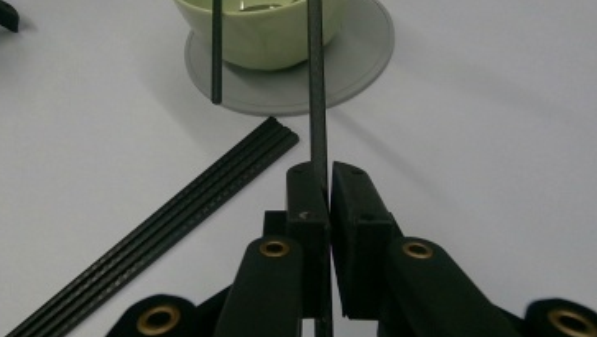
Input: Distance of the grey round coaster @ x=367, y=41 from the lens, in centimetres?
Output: 26
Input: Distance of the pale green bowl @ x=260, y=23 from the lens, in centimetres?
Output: 19
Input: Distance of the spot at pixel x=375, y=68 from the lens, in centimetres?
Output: 25
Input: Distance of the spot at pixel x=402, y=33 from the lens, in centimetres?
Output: 27
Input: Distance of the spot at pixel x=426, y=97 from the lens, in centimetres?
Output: 24
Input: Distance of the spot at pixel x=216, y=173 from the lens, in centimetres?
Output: 21
